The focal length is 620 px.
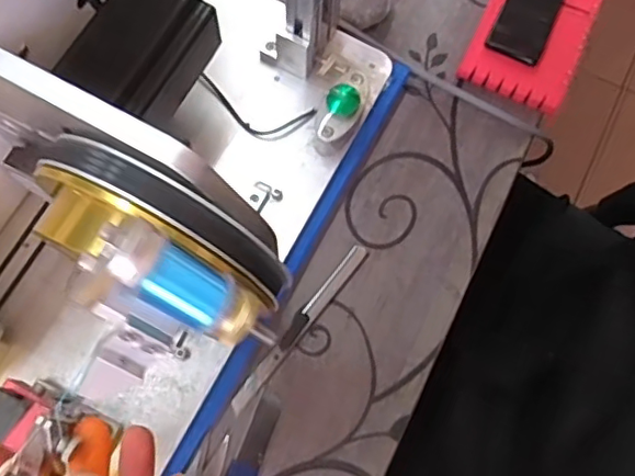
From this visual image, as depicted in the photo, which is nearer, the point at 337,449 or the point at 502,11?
the point at 337,449

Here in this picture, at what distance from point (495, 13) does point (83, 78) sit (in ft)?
1.01

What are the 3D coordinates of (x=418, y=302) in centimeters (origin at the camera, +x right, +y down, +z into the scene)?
(7.1, 4.5, 43.6)

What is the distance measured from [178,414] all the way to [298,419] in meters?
0.08

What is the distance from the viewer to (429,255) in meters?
0.45

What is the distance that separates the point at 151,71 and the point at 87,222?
160mm

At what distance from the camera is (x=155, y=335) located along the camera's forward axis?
0.23m

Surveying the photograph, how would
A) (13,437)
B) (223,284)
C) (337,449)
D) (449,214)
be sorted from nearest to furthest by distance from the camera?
(223,284)
(13,437)
(337,449)
(449,214)

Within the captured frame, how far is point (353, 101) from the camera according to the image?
418mm

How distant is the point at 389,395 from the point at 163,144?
0.842 feet

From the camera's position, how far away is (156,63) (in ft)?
1.23

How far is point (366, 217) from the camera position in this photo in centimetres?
45.0

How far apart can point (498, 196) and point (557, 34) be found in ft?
0.46

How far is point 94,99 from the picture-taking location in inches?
9.25

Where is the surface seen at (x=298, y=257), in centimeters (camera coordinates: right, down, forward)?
(-1.3, 1.3, 42.6)

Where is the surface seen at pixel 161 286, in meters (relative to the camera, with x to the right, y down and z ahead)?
(-0.054, 0.017, 0.213)

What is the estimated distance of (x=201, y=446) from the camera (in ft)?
1.32

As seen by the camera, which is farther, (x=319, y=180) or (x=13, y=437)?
(x=319, y=180)

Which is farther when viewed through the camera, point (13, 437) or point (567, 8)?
point (567, 8)

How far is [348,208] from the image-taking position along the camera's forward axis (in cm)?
44.9

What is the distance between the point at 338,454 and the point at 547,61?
1.086ft

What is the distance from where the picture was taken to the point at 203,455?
40.1cm

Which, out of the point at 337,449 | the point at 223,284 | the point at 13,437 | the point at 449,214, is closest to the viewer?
the point at 223,284
